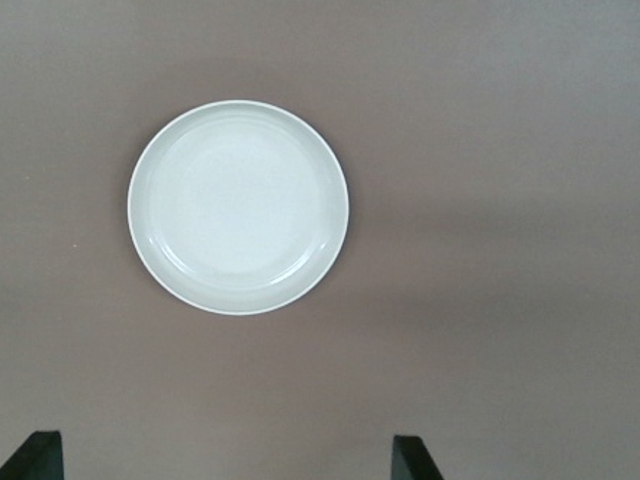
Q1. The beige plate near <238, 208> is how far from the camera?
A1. 20.4 in

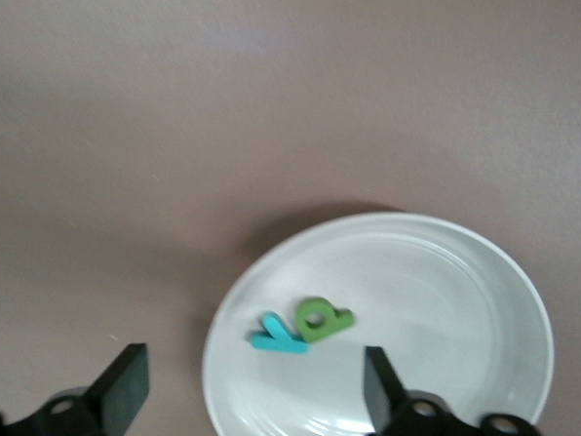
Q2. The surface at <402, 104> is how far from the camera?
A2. 8.0 in

